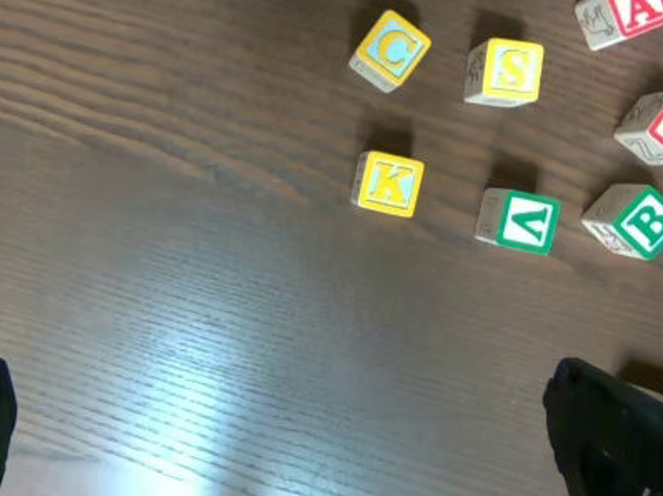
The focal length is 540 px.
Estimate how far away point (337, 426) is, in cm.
32.3
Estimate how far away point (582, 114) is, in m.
0.313
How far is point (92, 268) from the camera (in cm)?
31.9
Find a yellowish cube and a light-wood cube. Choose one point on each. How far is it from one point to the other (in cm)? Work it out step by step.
Yellowish cube: at (388, 180), depth ≈ 28.5 cm
Light-wood cube: at (632, 220), depth ≈ 28.6 cm
Offset across the image ≈ 13.2 cm
Depth offset = 28.6 − 28.5 = 0.1 cm
Straight-line distance = √(offset across the image² + depth offset²) = √(13.2² + 0.1²) = 13.2 cm
